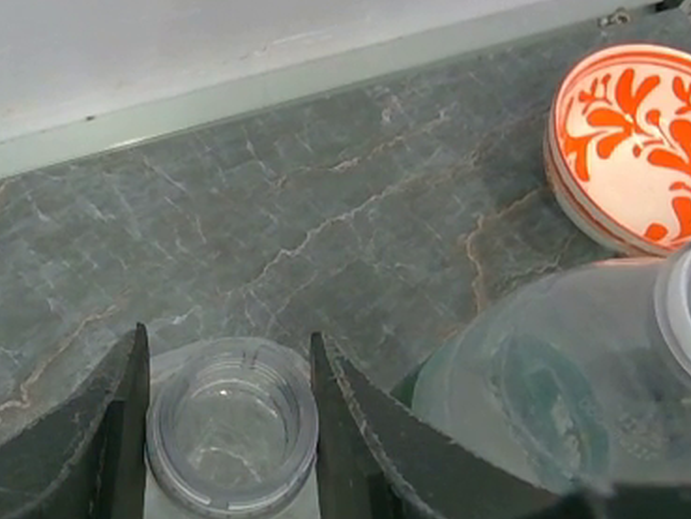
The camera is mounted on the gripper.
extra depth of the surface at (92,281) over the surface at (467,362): 130 millimeters
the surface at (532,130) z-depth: 424 millimeters
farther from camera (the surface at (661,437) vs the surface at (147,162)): the surface at (147,162)
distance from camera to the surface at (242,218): 363 millimeters
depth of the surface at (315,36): 415 millimeters
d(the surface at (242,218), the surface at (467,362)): 187 millimeters
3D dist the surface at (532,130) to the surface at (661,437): 291 millimeters
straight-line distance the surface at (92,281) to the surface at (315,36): 189 millimeters
